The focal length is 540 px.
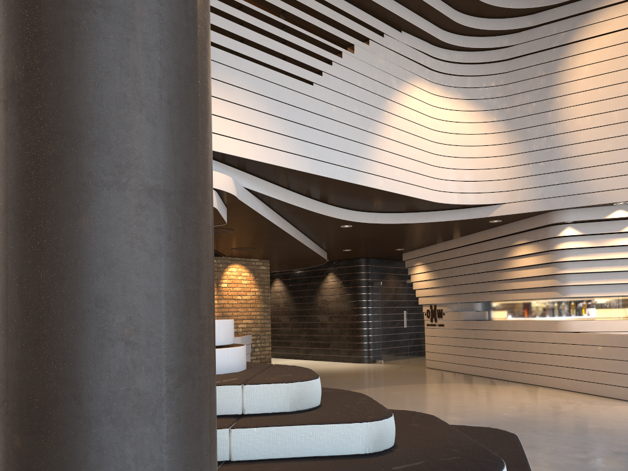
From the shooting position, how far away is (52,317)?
2.64ft

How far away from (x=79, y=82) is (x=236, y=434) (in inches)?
82.7

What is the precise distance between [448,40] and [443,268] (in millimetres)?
4720

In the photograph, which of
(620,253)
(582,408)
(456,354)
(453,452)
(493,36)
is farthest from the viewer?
(456,354)

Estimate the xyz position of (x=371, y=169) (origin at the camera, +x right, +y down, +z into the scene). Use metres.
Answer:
(0.73, -0.84, 7.10)

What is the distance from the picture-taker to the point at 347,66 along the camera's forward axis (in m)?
6.99

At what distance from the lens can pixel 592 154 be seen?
25.4 ft

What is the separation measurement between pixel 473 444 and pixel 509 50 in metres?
7.17

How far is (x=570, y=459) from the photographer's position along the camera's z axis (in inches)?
174

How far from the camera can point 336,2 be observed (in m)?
7.01

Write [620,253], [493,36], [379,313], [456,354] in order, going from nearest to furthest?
[620,253]
[493,36]
[456,354]
[379,313]

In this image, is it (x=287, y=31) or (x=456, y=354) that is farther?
(x=456, y=354)

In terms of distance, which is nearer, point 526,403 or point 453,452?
point 453,452

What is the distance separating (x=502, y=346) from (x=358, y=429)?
310 inches

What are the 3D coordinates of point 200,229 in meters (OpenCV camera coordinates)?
(-0.20, -0.01, 0.96)

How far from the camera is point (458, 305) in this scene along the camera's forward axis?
11263mm

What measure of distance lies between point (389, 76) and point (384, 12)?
2.64 ft

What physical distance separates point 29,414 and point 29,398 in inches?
0.9

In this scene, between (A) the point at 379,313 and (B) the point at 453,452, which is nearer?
(B) the point at 453,452

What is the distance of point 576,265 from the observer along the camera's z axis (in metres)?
8.20

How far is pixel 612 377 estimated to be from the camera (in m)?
7.48

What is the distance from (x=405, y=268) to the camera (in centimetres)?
1330

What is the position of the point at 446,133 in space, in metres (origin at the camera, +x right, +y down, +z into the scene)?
(2.00, -1.51, 8.38)
